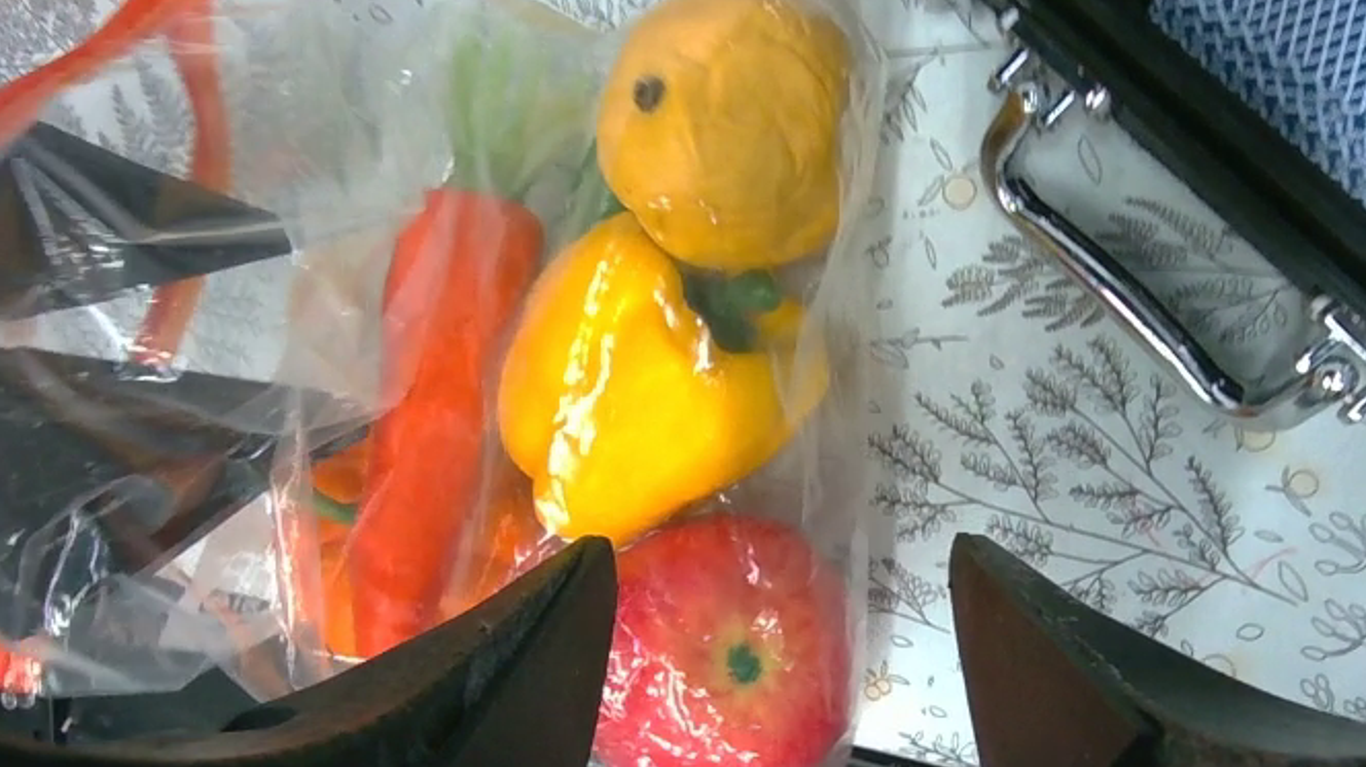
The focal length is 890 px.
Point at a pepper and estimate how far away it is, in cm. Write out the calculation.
Location: (665, 377)
Edge pixels: (513, 462), (772, 280)
Size in the image = √((772 − 513)² + (462 − 280)²) = 317 px
True size ≈ 7.6 cm
Distance from the camera = focal length × true size / size in the image = 890 × 7.6 / 317 = 21.3 cm
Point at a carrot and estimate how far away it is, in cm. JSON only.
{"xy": [465, 262], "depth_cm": 24.3}
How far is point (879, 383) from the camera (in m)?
0.261
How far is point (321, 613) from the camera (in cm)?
23.3
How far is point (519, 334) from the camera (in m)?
0.220
